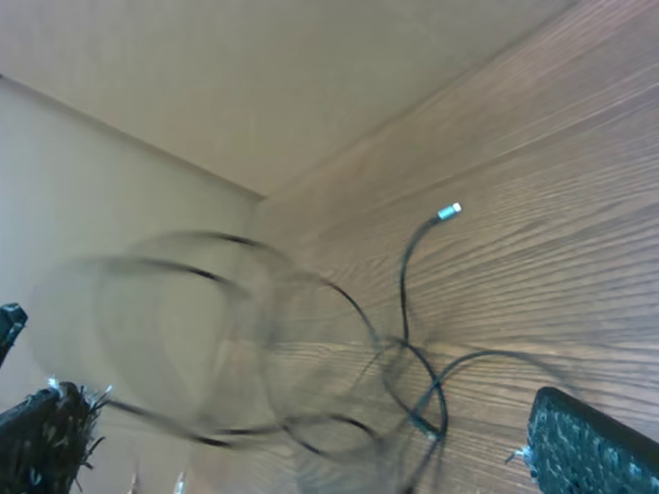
From where this photo was taken, how far away is the spot at pixel (482,421), in mm? No need to be exact. The depth is 414 mm.
From where this photo was taken, how far away is the spot at pixel (367,188), in mm? No need to be exact. The depth is 734 mm.
From where this photo was taken, how far away is the spot at pixel (426,40), in mm? No need to be exact. The depth is 581 mm.
From where this photo was taken, how far away is the spot at pixel (518,179), in mm? No need to be exact. The depth is 475 mm.
